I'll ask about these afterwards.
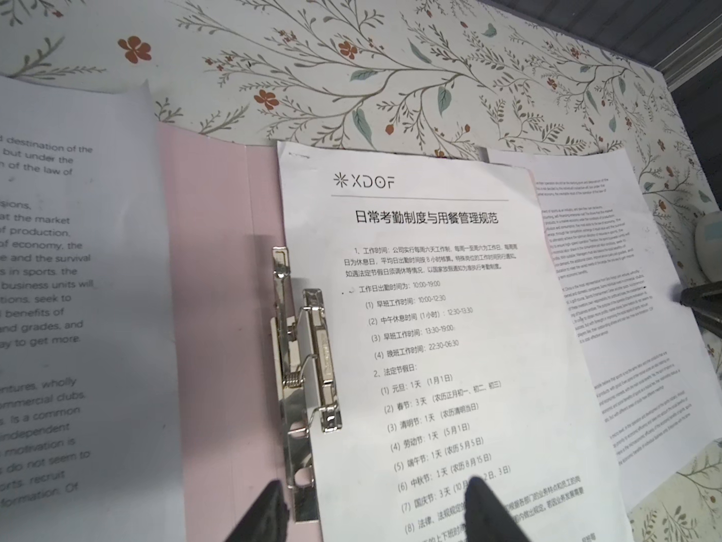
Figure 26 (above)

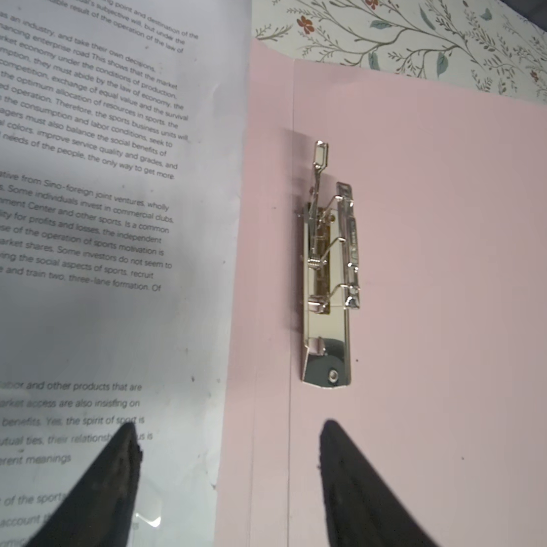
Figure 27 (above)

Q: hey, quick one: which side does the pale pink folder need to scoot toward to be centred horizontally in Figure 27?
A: left
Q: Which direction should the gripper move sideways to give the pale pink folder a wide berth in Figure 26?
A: right
